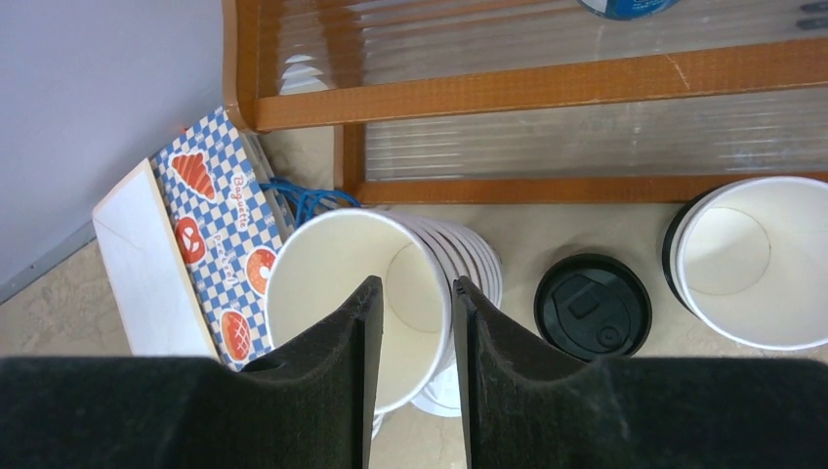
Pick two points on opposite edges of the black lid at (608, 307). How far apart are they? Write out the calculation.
Real size ≈ 8.5 cm
Endpoints: (534, 307), (650, 307)
Apparent size = 650 − 534 = 116 px
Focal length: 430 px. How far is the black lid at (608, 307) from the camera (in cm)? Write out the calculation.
Distance from the camera = focal length × real size / apparent size = 430 × 8.5 / 116 = 31.5 cm
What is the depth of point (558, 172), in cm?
36.2
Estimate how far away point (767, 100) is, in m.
0.31
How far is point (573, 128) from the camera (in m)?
0.36
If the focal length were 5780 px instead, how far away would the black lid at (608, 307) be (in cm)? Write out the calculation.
Distance from the camera = focal length × real size / apparent size = 5780 × 8.5 / 116 = 423.5 cm
